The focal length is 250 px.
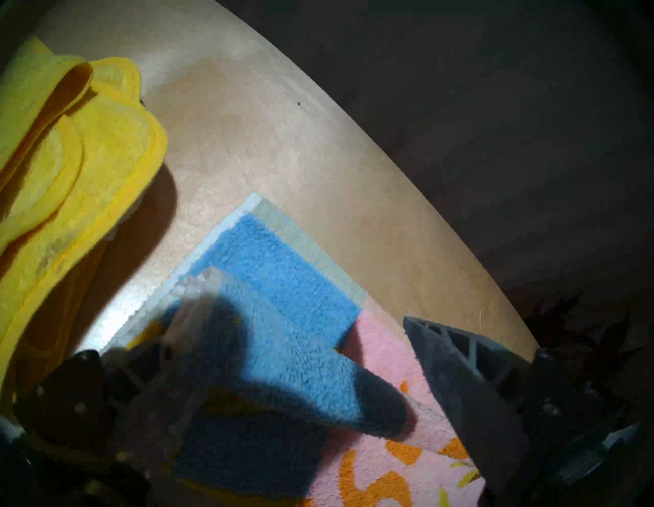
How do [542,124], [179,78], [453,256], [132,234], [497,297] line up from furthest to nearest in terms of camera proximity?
[542,124]
[497,297]
[453,256]
[179,78]
[132,234]

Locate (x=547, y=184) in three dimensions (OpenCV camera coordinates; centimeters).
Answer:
(67.8, -20.2, 64.1)

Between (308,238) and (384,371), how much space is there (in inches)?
4.36

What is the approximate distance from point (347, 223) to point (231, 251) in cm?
10.0

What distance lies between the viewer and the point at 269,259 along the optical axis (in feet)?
0.512

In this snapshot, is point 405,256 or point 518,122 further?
point 518,122

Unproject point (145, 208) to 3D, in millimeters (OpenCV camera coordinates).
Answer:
(-96, -24, 126)

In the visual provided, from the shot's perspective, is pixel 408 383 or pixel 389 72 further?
pixel 389 72

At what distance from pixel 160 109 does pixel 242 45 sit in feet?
0.377

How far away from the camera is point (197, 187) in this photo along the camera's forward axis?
0.145 m

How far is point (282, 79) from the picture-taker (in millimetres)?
213

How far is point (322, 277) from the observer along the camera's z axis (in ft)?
0.570

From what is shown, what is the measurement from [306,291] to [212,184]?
0.297 feet

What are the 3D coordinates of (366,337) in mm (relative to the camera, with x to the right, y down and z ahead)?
(31, 61, 175)

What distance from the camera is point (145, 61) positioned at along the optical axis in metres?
0.144

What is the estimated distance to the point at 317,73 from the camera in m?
0.733

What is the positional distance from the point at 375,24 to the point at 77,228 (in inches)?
31.39

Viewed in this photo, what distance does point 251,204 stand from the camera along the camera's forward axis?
0.532 ft

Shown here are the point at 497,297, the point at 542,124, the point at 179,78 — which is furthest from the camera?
the point at 542,124

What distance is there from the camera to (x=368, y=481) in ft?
0.468

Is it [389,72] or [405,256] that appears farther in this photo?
[389,72]

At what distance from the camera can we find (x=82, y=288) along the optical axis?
9.4 centimetres

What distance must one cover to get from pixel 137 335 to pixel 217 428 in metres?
0.059
